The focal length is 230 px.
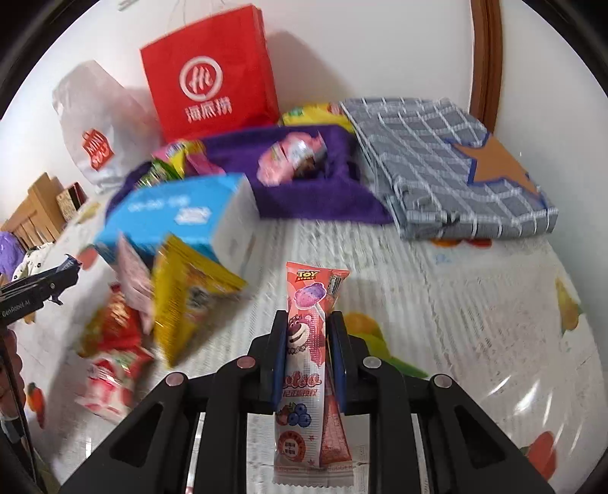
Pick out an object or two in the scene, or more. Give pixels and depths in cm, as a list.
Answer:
- long pink lollipop packet (304,365): 9.0 cm
- yellow packet (186,293): 13.2 cm
- grey checked cloth bag (448,163): 25.4 cm

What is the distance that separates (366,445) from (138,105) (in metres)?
0.622

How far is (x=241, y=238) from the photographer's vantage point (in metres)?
0.191

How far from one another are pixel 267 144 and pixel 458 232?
1.047 feet

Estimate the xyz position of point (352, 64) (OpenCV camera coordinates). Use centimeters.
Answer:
(8.9, -39.8, 35.3)

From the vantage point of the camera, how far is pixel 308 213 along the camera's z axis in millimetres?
222

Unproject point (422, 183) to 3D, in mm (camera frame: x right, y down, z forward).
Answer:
(108, -71, 196)

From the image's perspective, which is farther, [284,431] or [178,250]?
[178,250]

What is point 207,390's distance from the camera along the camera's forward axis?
0.210ft

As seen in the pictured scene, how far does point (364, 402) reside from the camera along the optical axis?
0.064m

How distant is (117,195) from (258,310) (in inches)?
11.94

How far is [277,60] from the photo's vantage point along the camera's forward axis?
1.143 ft

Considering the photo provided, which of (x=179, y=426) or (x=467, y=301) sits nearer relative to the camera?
(x=179, y=426)

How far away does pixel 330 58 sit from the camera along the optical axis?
0.344m

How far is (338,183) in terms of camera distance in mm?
204

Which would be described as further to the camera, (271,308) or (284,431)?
(271,308)

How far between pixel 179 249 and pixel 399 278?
0.157 m

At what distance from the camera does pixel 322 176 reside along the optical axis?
0.859 ft
